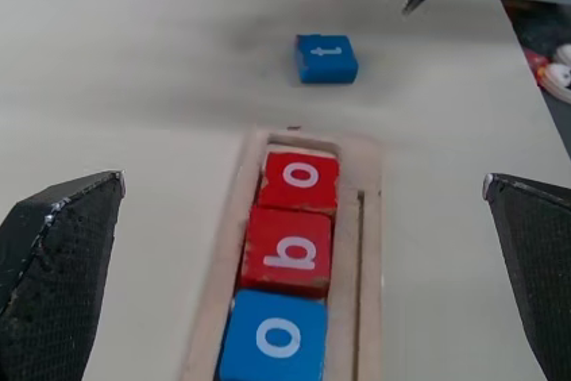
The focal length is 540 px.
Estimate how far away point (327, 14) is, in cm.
33.3
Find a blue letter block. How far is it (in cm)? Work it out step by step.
Location: (273, 357)
Edge pixels: (225, 338), (323, 354)
Size in pixels = √((323 − 225)² + (354 − 338)²) = 99 px
Actual size ≈ 3.1 cm
Distance = focal length × actual size ÷ size in pixels = 540 × 3.1 ÷ 99 = 16.9 cm
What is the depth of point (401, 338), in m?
0.181
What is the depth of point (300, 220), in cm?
20.4
